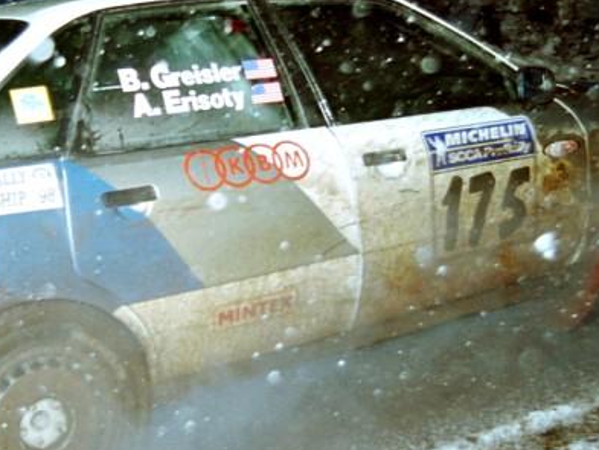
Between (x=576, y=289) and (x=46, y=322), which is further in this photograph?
(x=576, y=289)

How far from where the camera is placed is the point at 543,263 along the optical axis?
402 cm

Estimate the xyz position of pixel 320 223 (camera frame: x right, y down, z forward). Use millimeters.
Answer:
(78, -7, 3274)

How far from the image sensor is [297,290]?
3.27 meters

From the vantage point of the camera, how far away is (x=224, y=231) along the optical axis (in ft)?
10.0

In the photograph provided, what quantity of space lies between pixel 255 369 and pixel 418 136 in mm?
1152

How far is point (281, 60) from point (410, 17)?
81 cm

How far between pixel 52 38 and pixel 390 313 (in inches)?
69.9

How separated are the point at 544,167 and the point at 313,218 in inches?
48.2

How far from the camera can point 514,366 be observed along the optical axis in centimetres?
415

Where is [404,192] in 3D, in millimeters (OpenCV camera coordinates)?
(417, -130, 3467)

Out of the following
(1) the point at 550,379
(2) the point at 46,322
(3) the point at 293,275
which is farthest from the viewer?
(1) the point at 550,379

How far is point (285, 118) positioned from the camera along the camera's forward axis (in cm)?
328

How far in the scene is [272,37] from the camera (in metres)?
3.34

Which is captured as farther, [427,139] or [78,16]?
[427,139]

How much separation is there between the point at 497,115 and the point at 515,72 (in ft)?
0.92

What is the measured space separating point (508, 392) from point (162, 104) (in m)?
2.02

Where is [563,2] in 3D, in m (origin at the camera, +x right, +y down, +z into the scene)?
(4.27, -3.65, 14.34)

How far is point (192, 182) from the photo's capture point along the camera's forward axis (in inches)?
117

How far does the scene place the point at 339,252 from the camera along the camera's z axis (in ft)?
11.0

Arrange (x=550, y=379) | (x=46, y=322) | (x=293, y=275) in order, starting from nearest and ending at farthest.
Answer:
(x=46, y=322) → (x=293, y=275) → (x=550, y=379)

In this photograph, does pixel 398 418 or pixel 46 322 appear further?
pixel 398 418

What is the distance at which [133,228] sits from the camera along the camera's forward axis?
2846 mm
